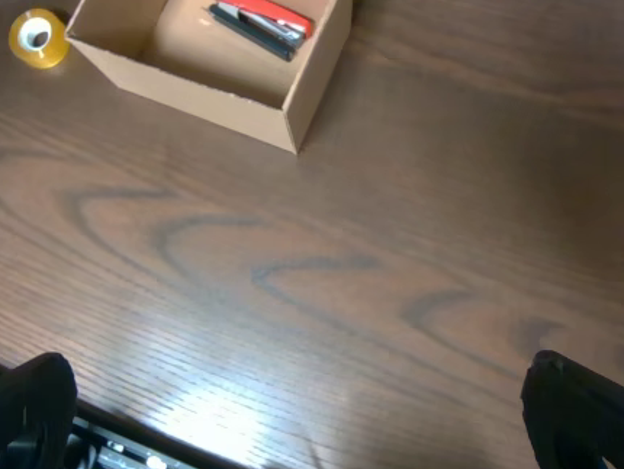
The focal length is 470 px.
If the image were mistakenly rotated 180 degrees, which side of centre would the tape roll land on, left or right?
[A] right
[B] left
[A] right
If the tape roll is the target, which direction of camera turn would correct the aim, right or left?
[A] left
[B] right
[A] left
